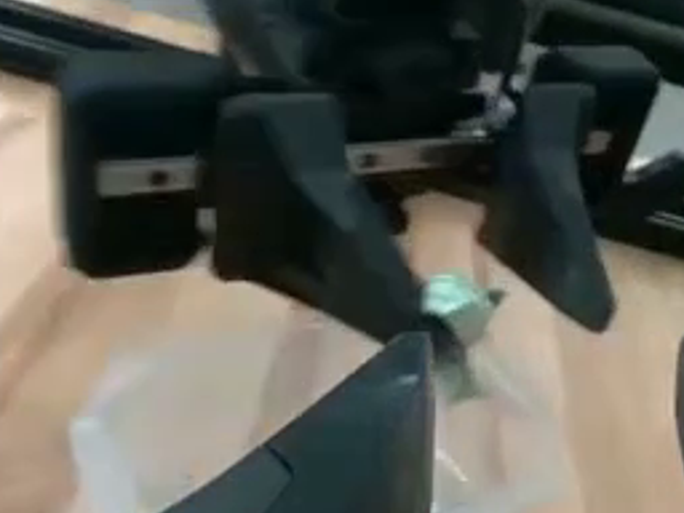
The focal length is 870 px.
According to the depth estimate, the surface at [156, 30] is 76 cm from the camera.
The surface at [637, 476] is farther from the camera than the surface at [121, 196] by 20 cm.
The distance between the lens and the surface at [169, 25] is 78 cm.
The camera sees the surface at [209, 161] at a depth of 24 cm.
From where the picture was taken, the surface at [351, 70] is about 25 cm away.
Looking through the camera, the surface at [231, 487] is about 7 cm away.
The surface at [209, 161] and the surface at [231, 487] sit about 18 cm from each other.
